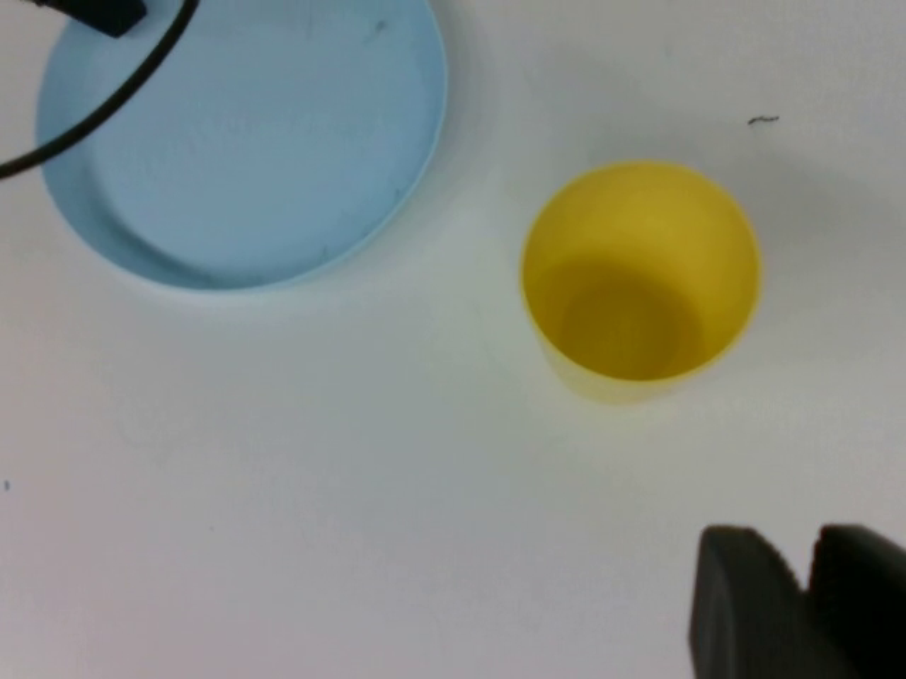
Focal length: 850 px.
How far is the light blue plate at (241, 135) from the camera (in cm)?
41.2
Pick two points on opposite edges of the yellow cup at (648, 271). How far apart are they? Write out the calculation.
Physical size ≈ 7.9 cm
Edge pixels: (521, 271), (759, 271)
Size in pixels = 759 - 521 = 238 px
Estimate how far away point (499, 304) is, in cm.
38.2
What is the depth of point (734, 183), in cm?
38.5
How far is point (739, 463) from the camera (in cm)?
35.6
